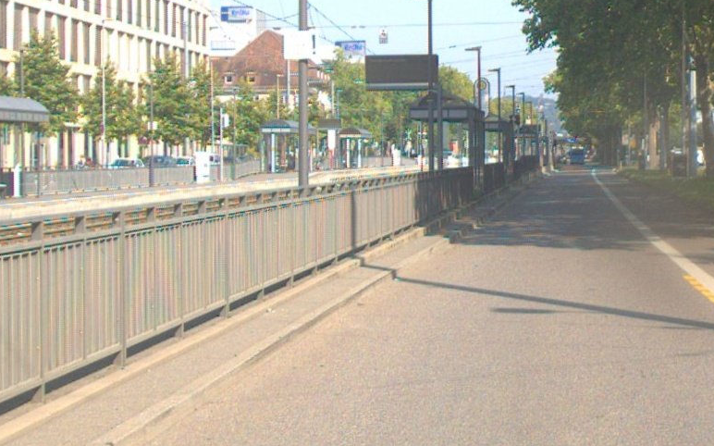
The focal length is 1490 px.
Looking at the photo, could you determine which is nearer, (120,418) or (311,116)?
(120,418)

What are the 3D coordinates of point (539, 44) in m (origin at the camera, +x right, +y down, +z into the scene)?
(6.67, -6.22, 54.19)

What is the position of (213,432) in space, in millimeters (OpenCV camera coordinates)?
(-794, 1110, 8519)

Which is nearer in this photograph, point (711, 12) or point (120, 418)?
point (120, 418)

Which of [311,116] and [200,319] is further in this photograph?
[311,116]

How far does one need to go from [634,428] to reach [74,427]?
127 inches

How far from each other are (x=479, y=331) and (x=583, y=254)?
11.1 m

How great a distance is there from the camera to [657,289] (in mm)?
18226

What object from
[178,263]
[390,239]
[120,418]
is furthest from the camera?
[390,239]

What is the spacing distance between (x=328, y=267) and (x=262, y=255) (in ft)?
14.1

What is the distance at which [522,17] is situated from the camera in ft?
189

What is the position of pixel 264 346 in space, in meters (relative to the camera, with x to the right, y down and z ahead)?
(-0.69, 0.90, 11.60)

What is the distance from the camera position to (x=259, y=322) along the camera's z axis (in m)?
12.9

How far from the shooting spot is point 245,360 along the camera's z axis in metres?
10.8

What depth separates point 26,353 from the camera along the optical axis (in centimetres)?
790

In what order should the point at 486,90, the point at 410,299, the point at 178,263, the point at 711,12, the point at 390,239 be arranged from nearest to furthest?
1. the point at 178,263
2. the point at 410,299
3. the point at 390,239
4. the point at 486,90
5. the point at 711,12

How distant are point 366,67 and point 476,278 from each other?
15153mm

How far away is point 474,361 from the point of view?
11613 mm

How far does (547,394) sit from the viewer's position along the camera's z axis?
10087mm

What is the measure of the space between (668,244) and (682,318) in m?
12.0

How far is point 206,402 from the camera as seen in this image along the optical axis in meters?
9.14

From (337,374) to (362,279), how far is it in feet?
23.7

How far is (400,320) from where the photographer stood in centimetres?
1452
